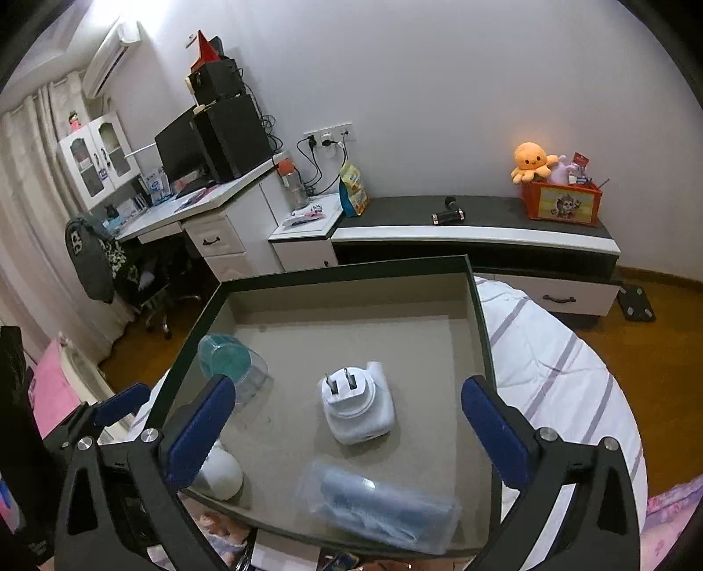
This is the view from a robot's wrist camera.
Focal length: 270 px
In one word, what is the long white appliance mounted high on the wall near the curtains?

Air-conditioner

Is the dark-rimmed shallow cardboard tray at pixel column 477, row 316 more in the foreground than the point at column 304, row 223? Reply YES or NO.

YES.

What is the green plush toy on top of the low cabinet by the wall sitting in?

The plush toy is orange, not green, and it sits in a reddish-orange box.

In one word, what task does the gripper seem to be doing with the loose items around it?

Sorting

